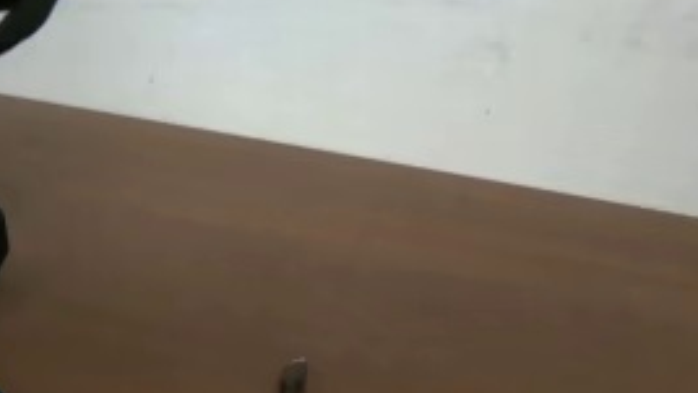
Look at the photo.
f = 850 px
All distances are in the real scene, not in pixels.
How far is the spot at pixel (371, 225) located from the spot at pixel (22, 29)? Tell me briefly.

It comes to 0.275 m.

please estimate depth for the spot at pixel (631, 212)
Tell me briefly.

It's about 0.598 m away.

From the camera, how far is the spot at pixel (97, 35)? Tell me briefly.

Around 0.694 m.

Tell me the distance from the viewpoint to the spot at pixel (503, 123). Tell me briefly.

Maybe 0.621 m.

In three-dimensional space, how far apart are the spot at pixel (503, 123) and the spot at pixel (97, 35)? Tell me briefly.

About 0.331 m apart.

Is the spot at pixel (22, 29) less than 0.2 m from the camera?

no

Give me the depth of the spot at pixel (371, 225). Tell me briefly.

The depth is 0.558 m.

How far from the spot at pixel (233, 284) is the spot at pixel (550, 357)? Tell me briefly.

Close to 0.180 m.

